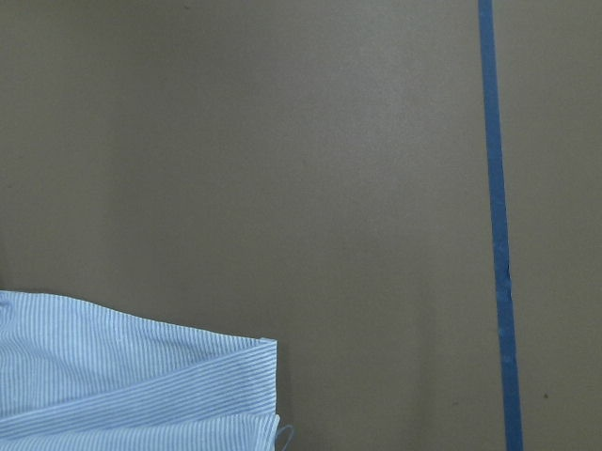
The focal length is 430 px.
If you measured from the camera, would the point at column 250, row 418 or the point at column 164, row 97 be closer?

the point at column 250, row 418

Need depth of the point at column 266, row 287 from the camera. [centimetres] A rough figure will do.

approximately 28 cm

Camera-to-point at column 547, row 119 range (centimetres)? A rough figure will do.

approximately 30 cm

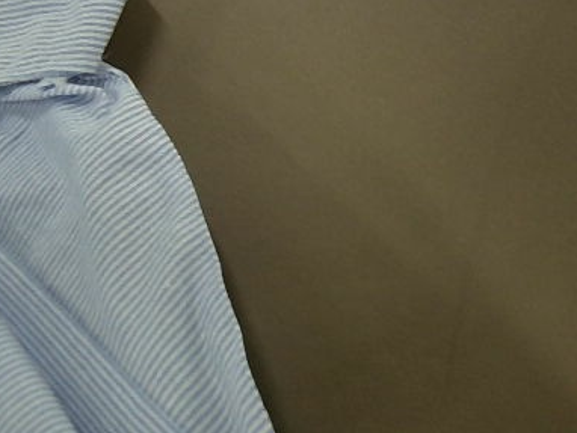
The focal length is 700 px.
Need depth of the point at column 417, row 186 from the camera. [centimetres] A rough figure will do.

approximately 23 cm

Camera-to-point at column 240, row 73 range (centimetres)? A rough figure will do.

approximately 25 cm

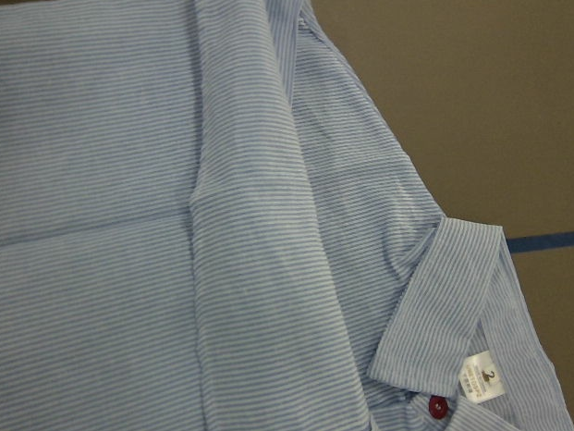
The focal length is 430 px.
Need depth of the point at column 151, row 359 from the camera. [centimetres] A rough figure will do.

approximately 21 cm

Camera-to-point at column 520, row 230 range (centimetres)? A rough figure will do.

approximately 28 cm

